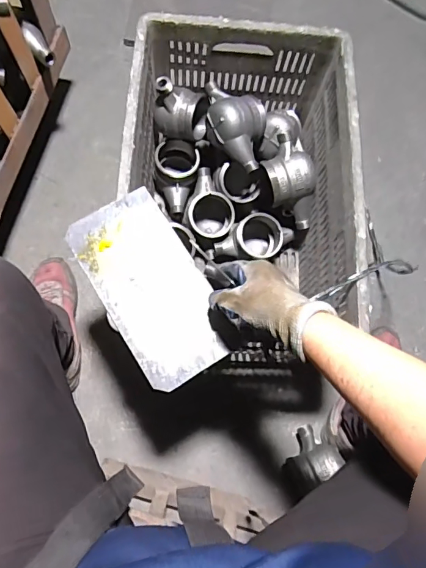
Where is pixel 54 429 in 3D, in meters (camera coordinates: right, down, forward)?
(-0.131, 0.120, 0.367)

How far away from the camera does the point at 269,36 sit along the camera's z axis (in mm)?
656

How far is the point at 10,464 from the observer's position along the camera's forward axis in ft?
1.113

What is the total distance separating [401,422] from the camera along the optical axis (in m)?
0.325

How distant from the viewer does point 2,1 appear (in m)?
0.557

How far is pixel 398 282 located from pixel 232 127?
16.63 inches

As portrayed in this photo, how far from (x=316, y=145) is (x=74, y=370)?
1.802 ft

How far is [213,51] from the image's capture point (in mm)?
693

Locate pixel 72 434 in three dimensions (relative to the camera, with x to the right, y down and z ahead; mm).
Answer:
(-122, 131, 387)

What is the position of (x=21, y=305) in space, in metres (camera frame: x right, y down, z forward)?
(-0.162, 0.018, 0.376)

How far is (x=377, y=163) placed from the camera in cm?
91.5

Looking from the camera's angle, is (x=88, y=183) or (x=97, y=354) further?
(x=88, y=183)

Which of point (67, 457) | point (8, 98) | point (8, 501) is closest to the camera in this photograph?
point (8, 501)

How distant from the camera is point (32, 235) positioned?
821 mm

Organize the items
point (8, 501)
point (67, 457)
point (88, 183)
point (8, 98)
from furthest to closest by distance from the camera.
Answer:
point (88, 183) → point (8, 98) → point (67, 457) → point (8, 501)

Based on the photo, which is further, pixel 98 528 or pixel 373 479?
pixel 373 479

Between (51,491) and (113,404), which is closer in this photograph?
(51,491)

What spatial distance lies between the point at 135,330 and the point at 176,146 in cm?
40.3

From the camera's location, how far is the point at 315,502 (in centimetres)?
40.5

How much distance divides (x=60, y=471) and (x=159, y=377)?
16.3 cm

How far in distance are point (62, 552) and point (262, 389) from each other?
19.80 inches

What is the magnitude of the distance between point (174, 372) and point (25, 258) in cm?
44.0

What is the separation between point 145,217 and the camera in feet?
1.844
